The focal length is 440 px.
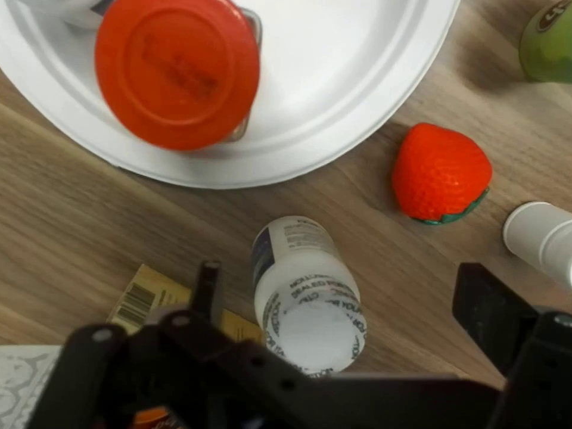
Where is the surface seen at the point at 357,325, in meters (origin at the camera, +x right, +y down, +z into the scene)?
(0.027, 0.043, 0.170)

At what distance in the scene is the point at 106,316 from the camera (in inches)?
9.82

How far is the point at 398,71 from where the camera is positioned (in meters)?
0.206

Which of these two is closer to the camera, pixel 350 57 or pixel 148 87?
pixel 148 87

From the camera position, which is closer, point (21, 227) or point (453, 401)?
point (453, 401)

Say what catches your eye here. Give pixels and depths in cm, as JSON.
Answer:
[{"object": "plain white bottle", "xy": [568, 250], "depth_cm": 20.7}, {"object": "orange plushie", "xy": [440, 172], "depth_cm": 20.0}]

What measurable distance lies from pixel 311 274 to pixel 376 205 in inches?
3.31

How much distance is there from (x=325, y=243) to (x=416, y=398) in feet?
0.386

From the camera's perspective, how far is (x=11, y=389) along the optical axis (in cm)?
16.1

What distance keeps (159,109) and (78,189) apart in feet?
0.442

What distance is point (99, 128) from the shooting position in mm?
202

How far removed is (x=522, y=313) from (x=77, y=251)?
212 mm

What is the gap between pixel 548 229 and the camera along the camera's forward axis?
0.223 meters

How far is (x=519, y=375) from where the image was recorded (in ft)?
0.297

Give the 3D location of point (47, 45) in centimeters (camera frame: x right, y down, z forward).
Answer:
(-10.8, -7.7, 19.2)

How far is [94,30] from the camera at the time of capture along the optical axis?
0.200 m

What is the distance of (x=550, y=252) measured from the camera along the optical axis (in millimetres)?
217

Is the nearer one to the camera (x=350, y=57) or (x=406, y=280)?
(x=350, y=57)
